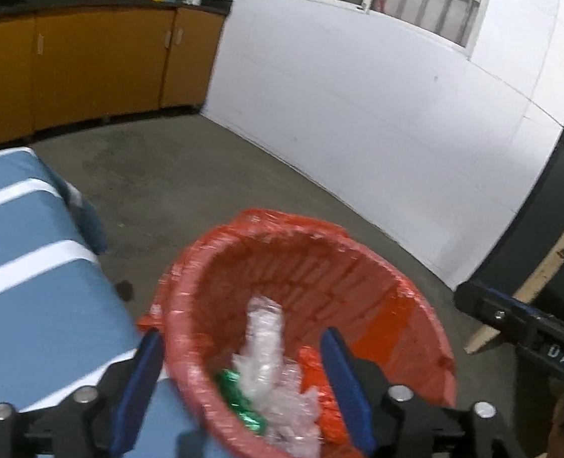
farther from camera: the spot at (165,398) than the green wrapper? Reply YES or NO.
NO
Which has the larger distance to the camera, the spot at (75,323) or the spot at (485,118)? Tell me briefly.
I think the spot at (485,118).
